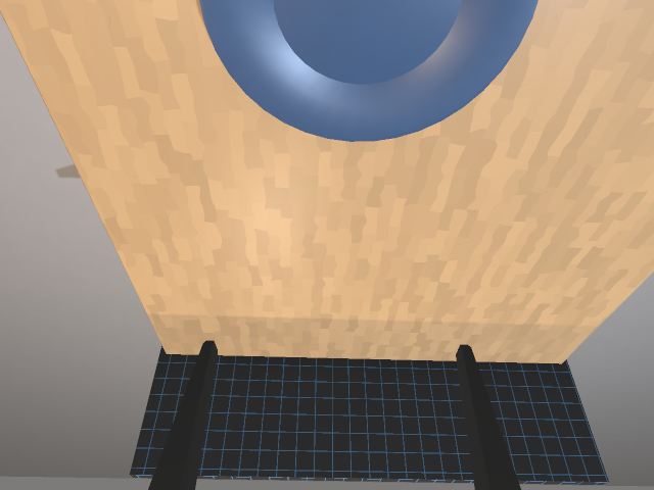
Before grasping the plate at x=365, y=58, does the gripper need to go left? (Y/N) N
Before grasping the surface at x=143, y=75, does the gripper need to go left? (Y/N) Y
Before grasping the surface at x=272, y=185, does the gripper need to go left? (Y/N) Y
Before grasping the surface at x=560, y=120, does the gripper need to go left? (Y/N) N
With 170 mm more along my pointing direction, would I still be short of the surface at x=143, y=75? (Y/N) Y
